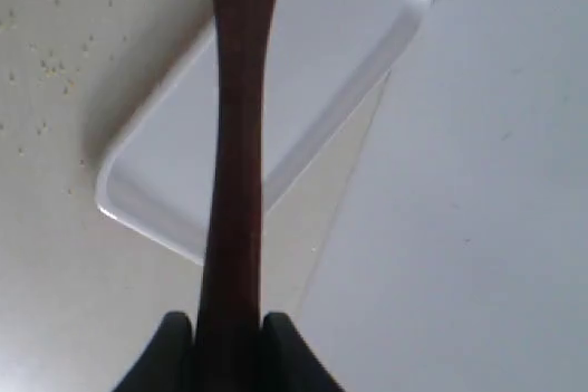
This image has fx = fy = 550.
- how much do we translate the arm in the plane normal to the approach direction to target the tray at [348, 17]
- 0.082 m to the right / 0.061 m up.
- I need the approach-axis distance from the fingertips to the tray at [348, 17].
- About 0.280 m.
